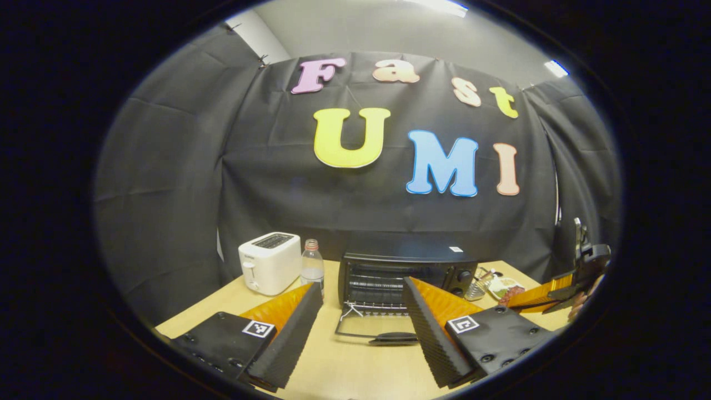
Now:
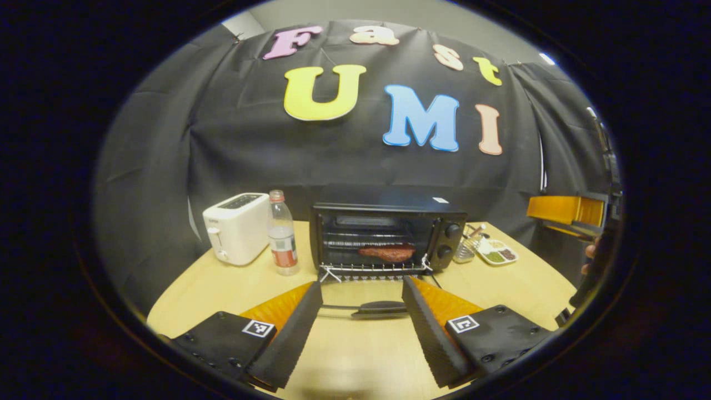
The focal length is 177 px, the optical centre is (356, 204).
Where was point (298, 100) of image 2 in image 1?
[327, 145]
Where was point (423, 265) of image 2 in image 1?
hidden
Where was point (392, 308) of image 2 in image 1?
[406, 337]
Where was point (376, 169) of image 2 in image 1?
[399, 214]
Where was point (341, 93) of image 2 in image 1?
[367, 140]
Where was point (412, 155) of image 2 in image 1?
[433, 202]
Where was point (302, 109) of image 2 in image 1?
[331, 155]
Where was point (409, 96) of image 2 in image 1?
[431, 142]
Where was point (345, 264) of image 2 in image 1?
[367, 302]
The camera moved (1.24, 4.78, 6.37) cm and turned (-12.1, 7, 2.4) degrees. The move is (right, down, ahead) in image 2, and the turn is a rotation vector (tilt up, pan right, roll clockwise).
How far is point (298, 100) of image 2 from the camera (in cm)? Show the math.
Match in image 1: (327, 145)
Lens distortion: too large to triangulate
Estimated depth ~ 59.3 cm
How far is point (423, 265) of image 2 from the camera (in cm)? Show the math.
Match in image 1: hidden, so can't triangulate
Estimated depth ~ 41.0 cm
